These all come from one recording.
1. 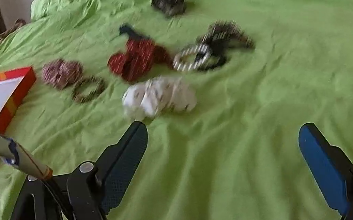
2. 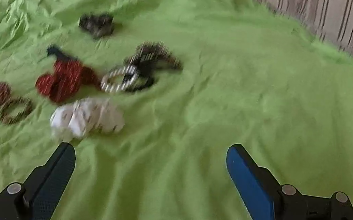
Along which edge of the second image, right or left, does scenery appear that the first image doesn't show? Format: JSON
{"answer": "right"}
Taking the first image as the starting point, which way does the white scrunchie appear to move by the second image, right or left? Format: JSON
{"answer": "left"}
